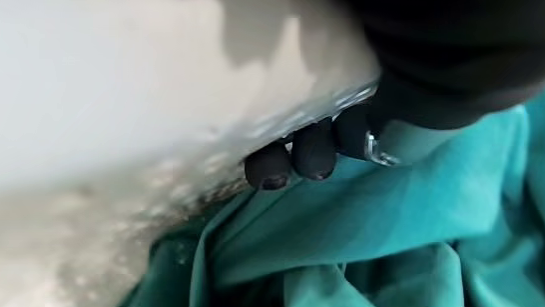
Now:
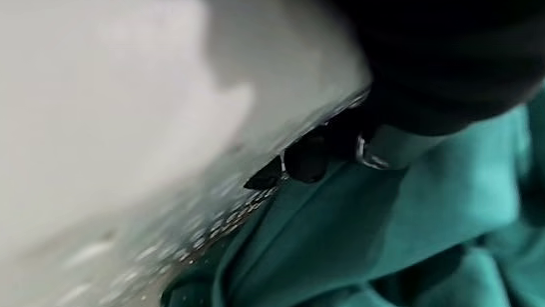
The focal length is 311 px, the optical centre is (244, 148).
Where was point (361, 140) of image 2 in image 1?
on the gripper
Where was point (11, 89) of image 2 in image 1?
out of view
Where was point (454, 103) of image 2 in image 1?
on the gripper
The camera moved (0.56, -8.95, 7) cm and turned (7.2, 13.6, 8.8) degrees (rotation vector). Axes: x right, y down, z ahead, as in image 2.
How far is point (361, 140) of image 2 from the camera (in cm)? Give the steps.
Match in image 1: it moves with the camera, so can't triangulate
Depth by eye: about 9.4 cm
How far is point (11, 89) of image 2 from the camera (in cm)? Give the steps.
Match in image 1: out of view, so can't triangulate
Depth by eye: about 3.9 cm
